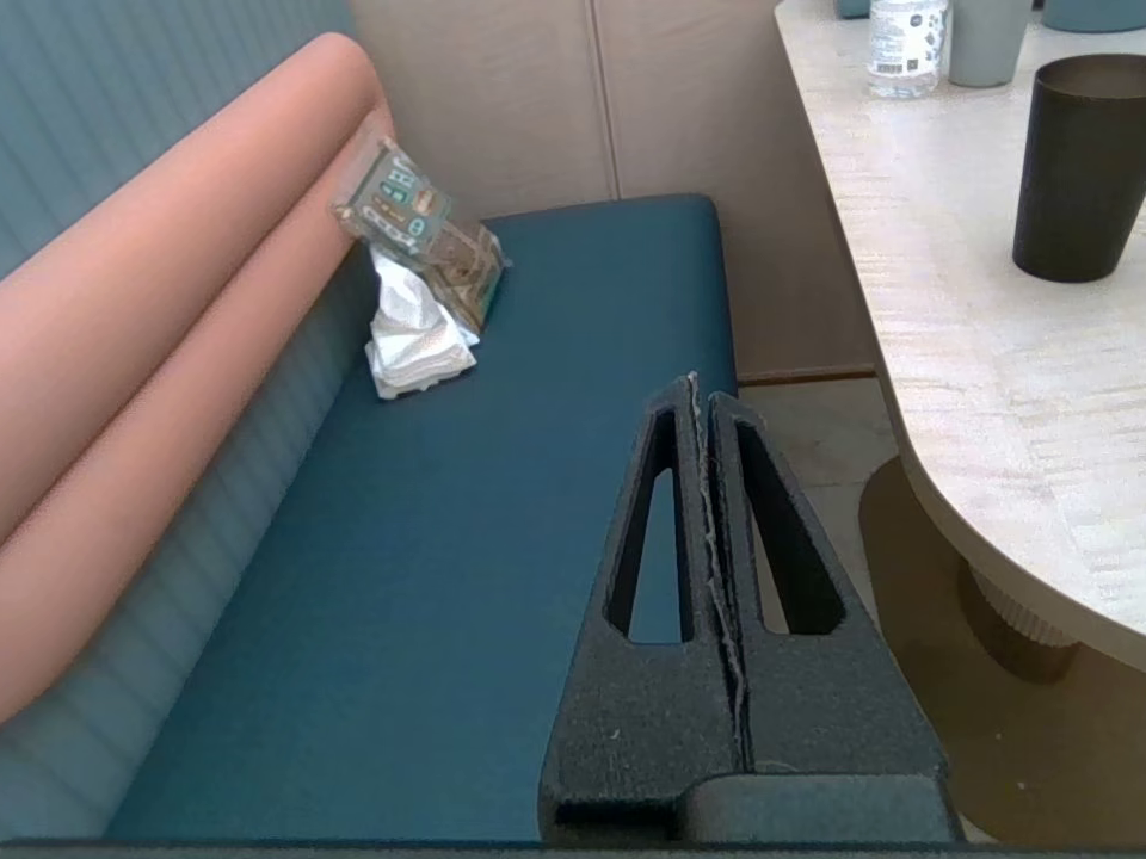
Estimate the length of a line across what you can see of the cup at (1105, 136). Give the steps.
True size: about 13.3 cm
Opposite edges: (1084, 282), (1117, 54)
Apparent size = sqrt((1117 - 1084)^2 + (282 - 54)^2) = 230 px
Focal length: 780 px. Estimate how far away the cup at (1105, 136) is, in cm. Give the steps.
Depth = focal length * true size / apparent size = 780 * 13.3 / 230 = 45.1 cm
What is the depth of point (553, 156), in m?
1.385
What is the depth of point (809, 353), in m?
1.654
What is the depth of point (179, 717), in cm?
66.6
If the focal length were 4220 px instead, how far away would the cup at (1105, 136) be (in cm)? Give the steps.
Depth = focal length * true size / apparent size = 4220 * 13.3 / 230 = 244.0 cm
